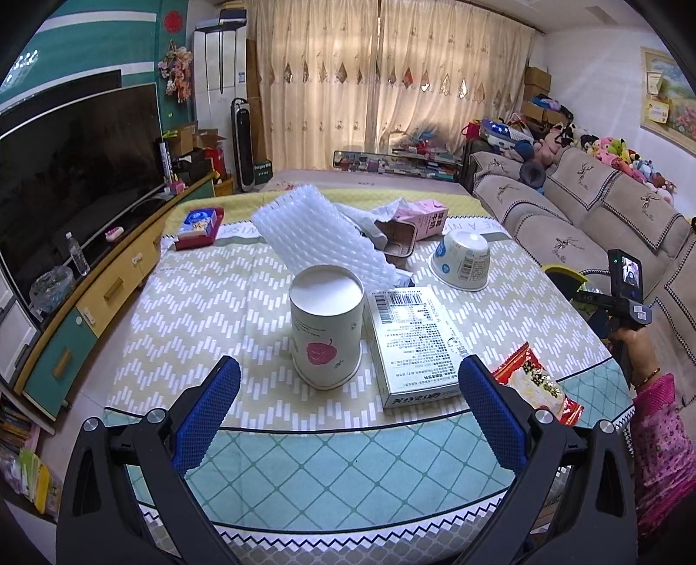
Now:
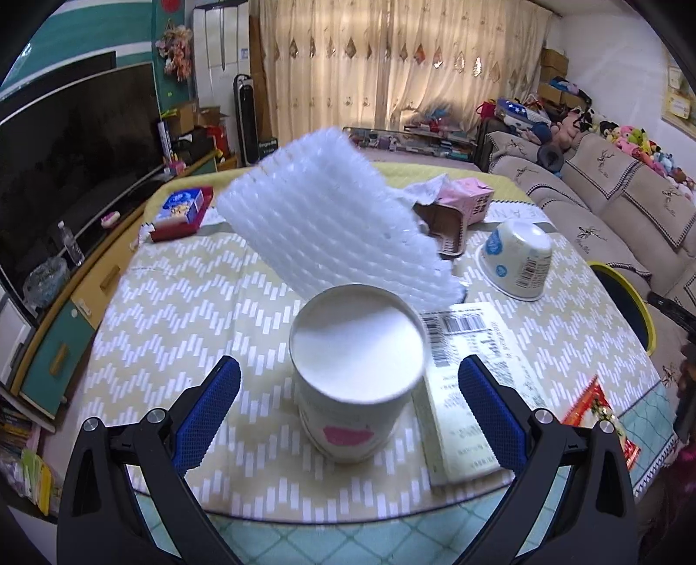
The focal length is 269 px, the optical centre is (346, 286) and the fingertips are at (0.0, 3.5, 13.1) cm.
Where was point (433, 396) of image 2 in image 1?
[380, 342]
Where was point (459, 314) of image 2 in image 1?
[402, 294]
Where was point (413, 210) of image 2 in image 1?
[375, 226]
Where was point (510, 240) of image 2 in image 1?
[451, 244]
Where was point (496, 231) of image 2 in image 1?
[442, 239]
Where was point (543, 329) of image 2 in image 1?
[481, 310]
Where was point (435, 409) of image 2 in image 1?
[381, 351]
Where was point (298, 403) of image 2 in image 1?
[292, 353]
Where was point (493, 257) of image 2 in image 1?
[439, 259]
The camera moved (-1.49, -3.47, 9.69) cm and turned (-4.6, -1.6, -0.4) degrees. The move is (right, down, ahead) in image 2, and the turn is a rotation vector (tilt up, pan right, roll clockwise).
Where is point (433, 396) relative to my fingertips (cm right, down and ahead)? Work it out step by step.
Same point in image 1: (380, 342)
Lens distortion: too large to triangulate
Estimated depth ≈ 14.1 cm
Right of the camera ≈ 5.1 cm
Down from the camera ≈ 6.4 cm
Offset = (right, down, depth) − fingertips = (5.1, 6.4, 14.1) − (0.0, 3.5, 13.1) = (5.1, 2.9, 1.0) cm
Between the fingers? no
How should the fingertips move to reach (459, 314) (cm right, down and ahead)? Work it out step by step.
Same point in image 1: (402, 294)
Lens distortion: too large to triangulate
Estimated depth ≈ 18.4 cm
Right of the camera ≈ 8.3 cm
Down from the camera ≈ 2.1 cm
Offset = (right, down, depth) − fingertips = (8.3, 2.1, 18.4) − (0.0, 3.5, 13.1) = (8.3, -1.4, 5.3) cm
Between the fingers? no
